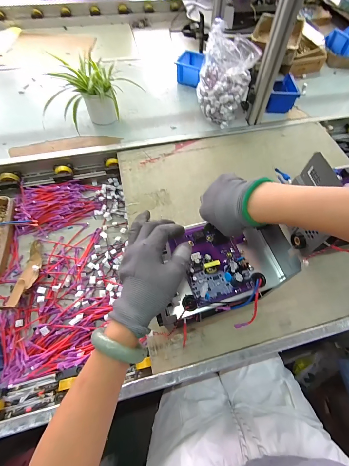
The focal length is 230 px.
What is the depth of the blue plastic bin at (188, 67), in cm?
88.3
